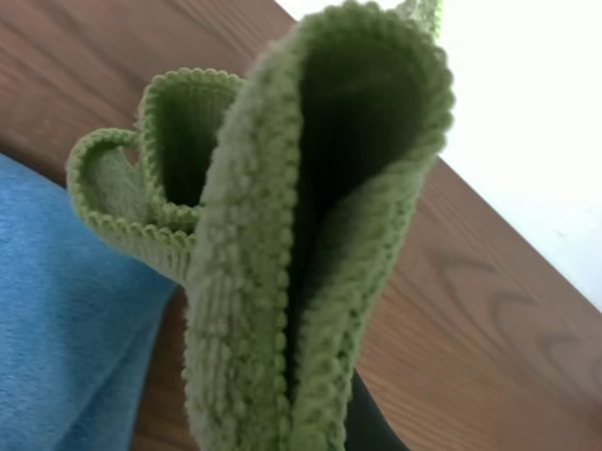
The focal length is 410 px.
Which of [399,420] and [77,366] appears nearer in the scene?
[77,366]

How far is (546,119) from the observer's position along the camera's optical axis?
352 mm

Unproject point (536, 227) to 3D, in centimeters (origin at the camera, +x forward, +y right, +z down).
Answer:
(46.5, 27.2, 0.2)

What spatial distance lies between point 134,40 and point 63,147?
0.076m

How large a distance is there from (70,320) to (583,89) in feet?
1.267

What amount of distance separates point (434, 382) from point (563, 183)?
0.813ft

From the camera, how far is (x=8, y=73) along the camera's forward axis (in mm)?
185

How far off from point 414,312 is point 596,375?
367 mm

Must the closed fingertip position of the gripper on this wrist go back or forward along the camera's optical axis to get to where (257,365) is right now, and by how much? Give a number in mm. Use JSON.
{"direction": "back", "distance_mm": 38}

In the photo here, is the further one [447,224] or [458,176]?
[458,176]

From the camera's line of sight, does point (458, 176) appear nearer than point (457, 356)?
No

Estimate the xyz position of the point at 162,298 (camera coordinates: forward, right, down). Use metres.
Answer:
(0.187, -0.064, 0.034)

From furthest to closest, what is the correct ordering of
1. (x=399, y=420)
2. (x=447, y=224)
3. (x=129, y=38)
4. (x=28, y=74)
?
(x=447, y=224) > (x=399, y=420) > (x=129, y=38) > (x=28, y=74)

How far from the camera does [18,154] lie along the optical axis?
7.14 inches

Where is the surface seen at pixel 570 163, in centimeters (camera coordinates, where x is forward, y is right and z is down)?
(38.5, 25.8, -6.0)

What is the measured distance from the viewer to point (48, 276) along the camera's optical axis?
151 millimetres

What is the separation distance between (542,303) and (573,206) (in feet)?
0.377

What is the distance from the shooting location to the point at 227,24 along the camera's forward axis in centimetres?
26.6

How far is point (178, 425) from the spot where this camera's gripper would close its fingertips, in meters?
0.137

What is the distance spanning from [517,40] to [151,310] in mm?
314

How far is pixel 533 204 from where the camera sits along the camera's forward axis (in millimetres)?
438

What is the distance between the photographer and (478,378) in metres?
0.357

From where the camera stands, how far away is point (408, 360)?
307 mm

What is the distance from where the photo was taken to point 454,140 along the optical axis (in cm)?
38.8

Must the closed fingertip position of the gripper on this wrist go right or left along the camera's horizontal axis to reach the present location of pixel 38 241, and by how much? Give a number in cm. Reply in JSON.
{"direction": "left", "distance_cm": 9.7}

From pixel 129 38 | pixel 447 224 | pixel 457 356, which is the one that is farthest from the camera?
pixel 447 224

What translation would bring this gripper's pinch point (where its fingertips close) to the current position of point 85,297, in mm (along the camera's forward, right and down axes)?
(62, -83, -6)
